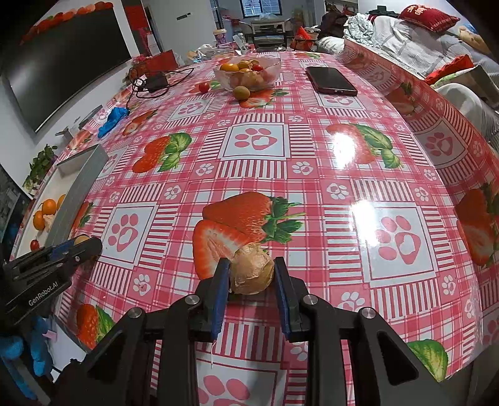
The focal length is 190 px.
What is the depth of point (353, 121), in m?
0.208
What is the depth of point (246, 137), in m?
0.211
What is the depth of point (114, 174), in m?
0.225
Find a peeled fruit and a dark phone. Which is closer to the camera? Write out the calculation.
Peeled fruit: pixel (252, 267), depth ≈ 9.8 cm
Dark phone: pixel (328, 81), depth ≈ 27.6 cm
Depths: 9.8 < 27.6
Answer: peeled fruit
